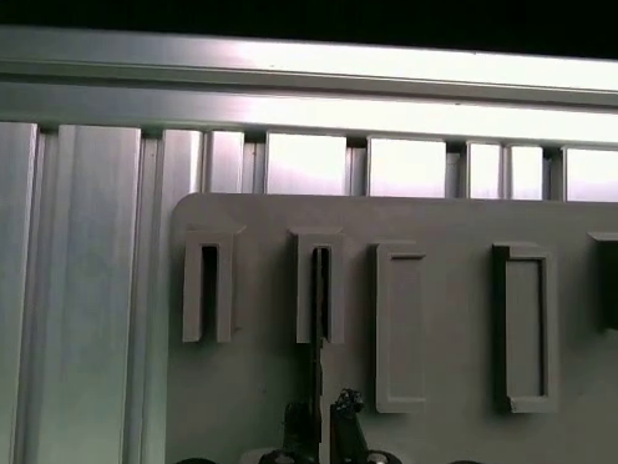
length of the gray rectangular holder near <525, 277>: 5.9 centimetres
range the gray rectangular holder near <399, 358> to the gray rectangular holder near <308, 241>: 5.3 centimetres
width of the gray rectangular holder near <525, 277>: 2.1 centimetres
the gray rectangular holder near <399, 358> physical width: 1.7 centimetres
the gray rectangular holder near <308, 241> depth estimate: 16.3 centimetres
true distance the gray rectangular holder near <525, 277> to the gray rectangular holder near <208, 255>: 11.2 centimetres
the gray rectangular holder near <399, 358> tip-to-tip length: 5.8 centimetres
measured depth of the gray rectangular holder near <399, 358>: 17.2 centimetres
